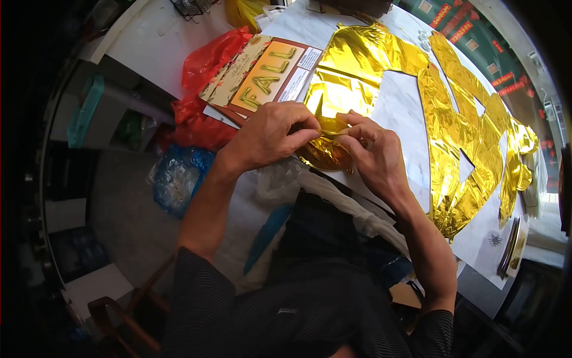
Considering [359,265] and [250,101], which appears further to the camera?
[359,265]

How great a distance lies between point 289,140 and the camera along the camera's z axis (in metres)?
0.24

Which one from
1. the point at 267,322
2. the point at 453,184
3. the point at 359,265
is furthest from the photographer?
the point at 359,265

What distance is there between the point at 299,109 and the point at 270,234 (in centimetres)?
48.8

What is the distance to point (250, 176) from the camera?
90.6 centimetres

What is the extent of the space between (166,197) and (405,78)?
100.5cm

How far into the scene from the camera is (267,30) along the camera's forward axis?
30.4 cm

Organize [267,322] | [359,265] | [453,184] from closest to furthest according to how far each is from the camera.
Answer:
[267,322] < [453,184] < [359,265]

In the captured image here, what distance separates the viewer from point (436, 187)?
11.17 inches

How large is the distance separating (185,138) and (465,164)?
96.8 centimetres

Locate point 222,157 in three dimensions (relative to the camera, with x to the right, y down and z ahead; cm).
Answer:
(-9.2, -4.4, 22.8)

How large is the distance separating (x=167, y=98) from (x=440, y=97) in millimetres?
1092

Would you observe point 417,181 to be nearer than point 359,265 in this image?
Yes

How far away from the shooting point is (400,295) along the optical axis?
0.62 metres

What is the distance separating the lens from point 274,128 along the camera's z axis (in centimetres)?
21.0

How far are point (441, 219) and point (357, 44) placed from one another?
16.16 inches

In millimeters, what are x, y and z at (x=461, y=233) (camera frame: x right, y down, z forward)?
(400, 101, 283)

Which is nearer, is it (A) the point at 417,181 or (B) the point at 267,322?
(B) the point at 267,322

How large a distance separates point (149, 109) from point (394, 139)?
3.099ft

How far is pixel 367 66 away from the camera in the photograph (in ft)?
0.93

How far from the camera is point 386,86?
0.938 feet

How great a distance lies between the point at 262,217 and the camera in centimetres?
95.3

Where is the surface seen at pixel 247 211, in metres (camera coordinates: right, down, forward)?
(-0.236, 0.110, 0.945)
